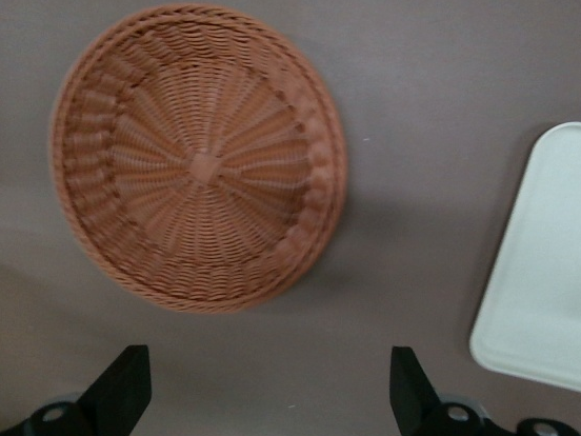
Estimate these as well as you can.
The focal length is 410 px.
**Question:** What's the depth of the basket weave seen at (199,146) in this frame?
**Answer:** 16.8in

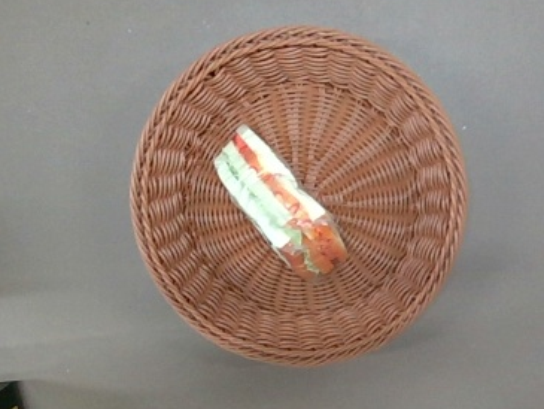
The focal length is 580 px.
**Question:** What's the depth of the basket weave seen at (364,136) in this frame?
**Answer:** 21.1in

